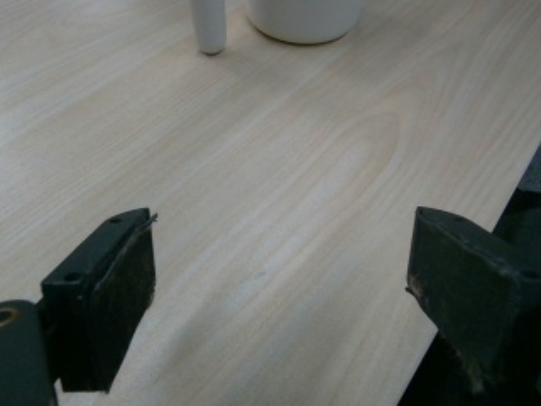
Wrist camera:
Estimate the distance between the camera and the surface at (396, 126). Report lengths in centimeters. Round it.
Answer:
roughly 18cm
Guess how far the surface at (49, 239) is from the lens. Report lengths in centimeters. Round it.
Answer:
roughly 14cm
How far does the surface at (178, 303) sit from the surface at (49, 239) (centimeters)? Round it.
Answer:
roughly 6cm
Please determine whether the surface at (245, 58) is closer to the camera than the surface at (244, 158).
Answer:
no
closer to camera: the surface at (178, 303) or the surface at (125, 344)?
Answer:
the surface at (125, 344)
What depth would a depth sensor at the camera report for the surface at (174, 264) (centimeters)? Round it.
Answer:
roughly 14cm
Q: distance between the surface at (174, 264) and the surface at (125, 344) (centimeters)? Round it.
Answer:
roughly 6cm
What's the length of the vector from the surface at (244, 158) to the surface at (245, 58) (centimeters)? Round it.
Answer:
roughly 8cm
